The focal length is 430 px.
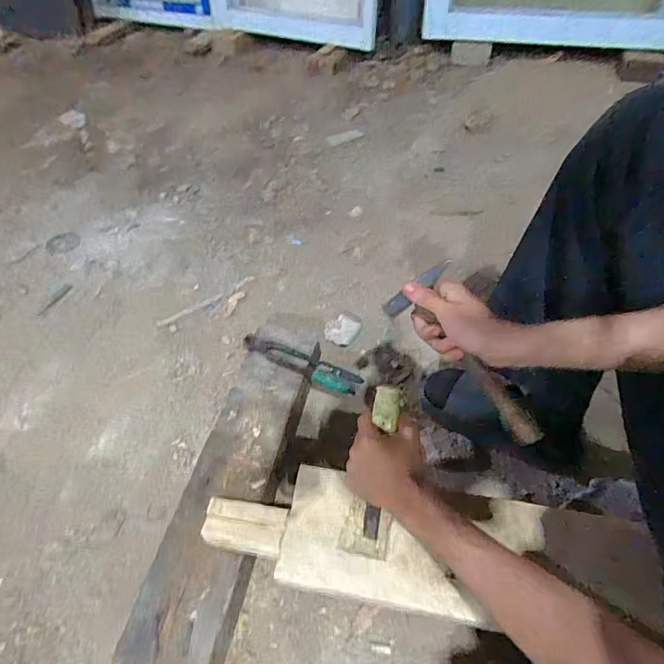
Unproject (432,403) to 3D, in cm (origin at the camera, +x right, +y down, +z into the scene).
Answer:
(17.0, 12.1, 72.5)

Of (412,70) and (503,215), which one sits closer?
(503,215)

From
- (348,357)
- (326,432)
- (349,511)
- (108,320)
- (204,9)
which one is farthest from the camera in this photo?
(204,9)

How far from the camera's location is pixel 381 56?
1.64 metres

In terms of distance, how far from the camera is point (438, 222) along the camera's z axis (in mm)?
1051

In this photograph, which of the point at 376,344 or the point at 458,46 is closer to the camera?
the point at 376,344

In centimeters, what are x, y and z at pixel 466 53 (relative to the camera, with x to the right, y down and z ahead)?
(47.4, -97.9, 151.5)

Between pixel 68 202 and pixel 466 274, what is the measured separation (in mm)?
1090

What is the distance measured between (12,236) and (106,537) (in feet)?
2.95

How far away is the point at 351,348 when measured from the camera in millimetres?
836

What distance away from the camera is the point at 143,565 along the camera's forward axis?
0.62m

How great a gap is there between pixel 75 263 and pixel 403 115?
3.459 feet

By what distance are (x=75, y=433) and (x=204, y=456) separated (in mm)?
300

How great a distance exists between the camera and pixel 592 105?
1.28 meters

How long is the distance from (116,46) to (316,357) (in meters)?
2.13

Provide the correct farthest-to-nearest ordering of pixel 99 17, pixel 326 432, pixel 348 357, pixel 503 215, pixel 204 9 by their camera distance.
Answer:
pixel 99 17, pixel 204 9, pixel 503 215, pixel 348 357, pixel 326 432

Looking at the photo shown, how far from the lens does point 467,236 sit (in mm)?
1011

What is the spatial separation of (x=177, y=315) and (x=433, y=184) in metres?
0.74

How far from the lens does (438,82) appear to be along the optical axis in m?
1.49

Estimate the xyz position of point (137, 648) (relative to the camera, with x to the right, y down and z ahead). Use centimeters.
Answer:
(-22.5, 36.6, 49.8)

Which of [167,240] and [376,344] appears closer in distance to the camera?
[376,344]

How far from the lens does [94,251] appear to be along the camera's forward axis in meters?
1.09

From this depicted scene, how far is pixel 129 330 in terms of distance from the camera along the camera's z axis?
0.91 metres
